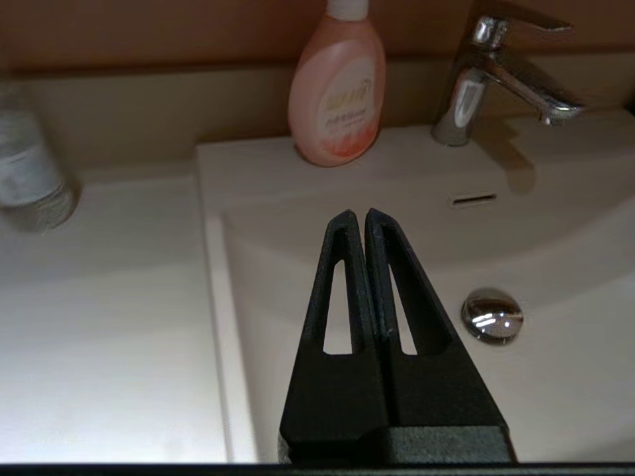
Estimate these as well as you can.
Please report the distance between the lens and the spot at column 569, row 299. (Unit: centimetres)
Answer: From the viewpoint of this photo, the spot at column 569, row 299 is 50.8 centimetres away.
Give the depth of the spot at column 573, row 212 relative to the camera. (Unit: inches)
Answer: Along the camera's viewing axis, the spot at column 573, row 212 is 21.6 inches out.
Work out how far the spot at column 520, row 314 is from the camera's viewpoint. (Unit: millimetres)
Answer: Looking through the camera, the spot at column 520, row 314 is about 487 millimetres away.
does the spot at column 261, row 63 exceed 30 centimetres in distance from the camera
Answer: Yep.
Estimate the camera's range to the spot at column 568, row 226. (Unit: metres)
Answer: From where the picture was taken, the spot at column 568, row 226 is about 0.554 metres away.
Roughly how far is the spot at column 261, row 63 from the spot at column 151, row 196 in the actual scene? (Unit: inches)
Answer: The 3D distance between the spot at column 261, row 63 and the spot at column 151, row 196 comes to 7.9 inches.
